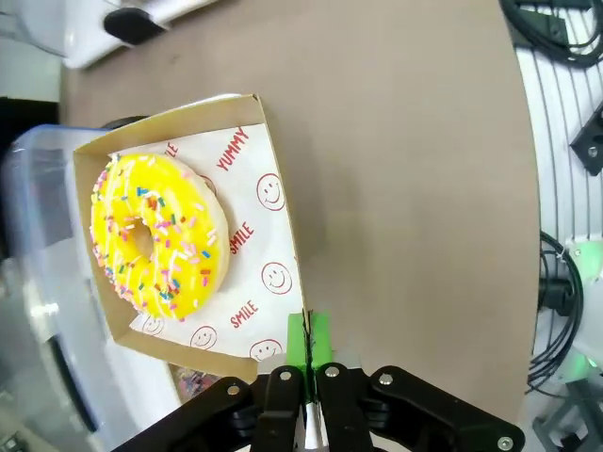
How much distance separates the camera from the spot at (455,25) in inches? Answer in a sentence.
The distance from the camera to the spot at (455,25) is 10.2 inches.
Find the distance between the spot at (237,351) and the spot at (478,395). Report lengths in inches. Answer in a sentence.
distance from the spot at (237,351) to the spot at (478,395) is roughly 11.7 inches
Determine whether the spot at (524,122) is located at a distance greater than 20 inches from the camera. Return a boolean.
false
how far is the spot at (343,266) from the spot at (524,122) in real life
Report lengths in inches. Answer in a sentence.
The distance from the spot at (524,122) to the spot at (343,266) is 8.9 inches.
